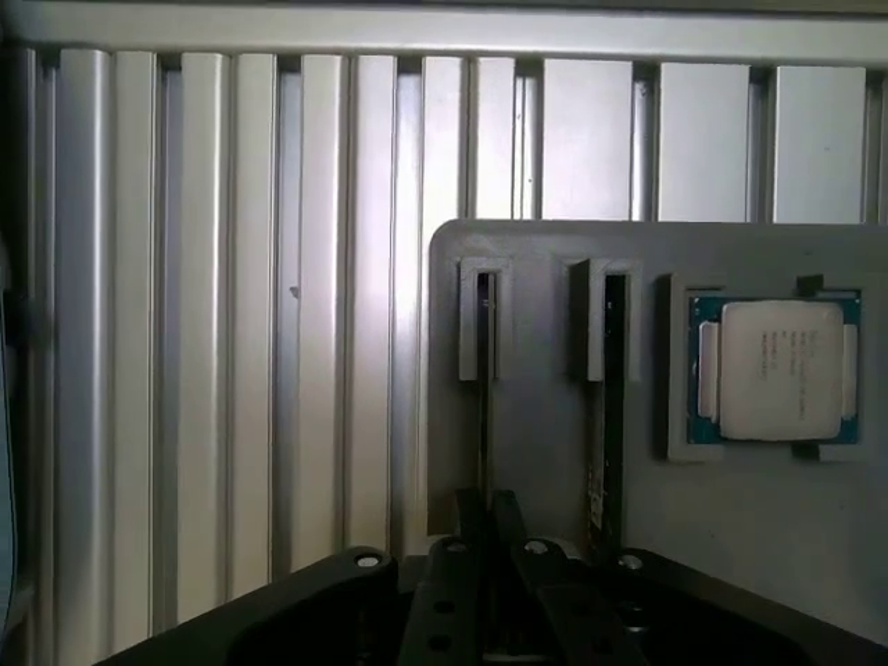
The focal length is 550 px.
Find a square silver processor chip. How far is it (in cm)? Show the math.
Location: (781, 361)
Opposite edges: (781, 300), (781, 440)
Span in pixels = 440 - 300 = 140 px
Actual span ~ 4.2 cm
Depth = focal length * actual span / span in pixels = 550 * 4.2 / 140 = 16.5 cm
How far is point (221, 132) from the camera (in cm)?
18.2
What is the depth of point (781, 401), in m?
0.161
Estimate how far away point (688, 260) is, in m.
0.175
